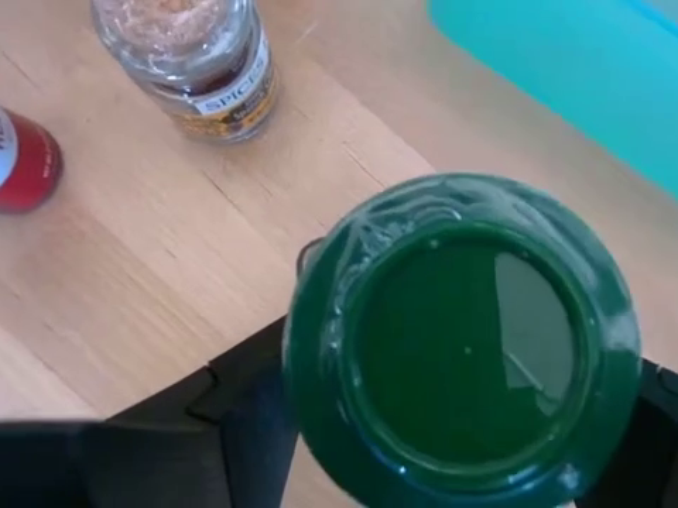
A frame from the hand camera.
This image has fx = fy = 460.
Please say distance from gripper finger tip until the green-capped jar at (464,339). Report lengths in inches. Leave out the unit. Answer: 1.9
